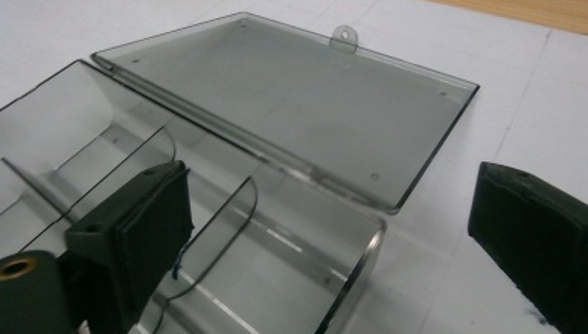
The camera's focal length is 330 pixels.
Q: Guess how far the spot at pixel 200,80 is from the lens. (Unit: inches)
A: Looks like 8.8 inches.
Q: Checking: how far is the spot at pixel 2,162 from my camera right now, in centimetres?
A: Roughly 16.6 centimetres.
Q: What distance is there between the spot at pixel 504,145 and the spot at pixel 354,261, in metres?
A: 0.100 metres or so.
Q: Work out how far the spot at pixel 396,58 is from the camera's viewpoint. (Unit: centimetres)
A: The spot at pixel 396,58 sits about 21.0 centimetres away.
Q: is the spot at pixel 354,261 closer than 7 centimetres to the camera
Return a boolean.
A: False
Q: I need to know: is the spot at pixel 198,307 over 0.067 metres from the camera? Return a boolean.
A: True
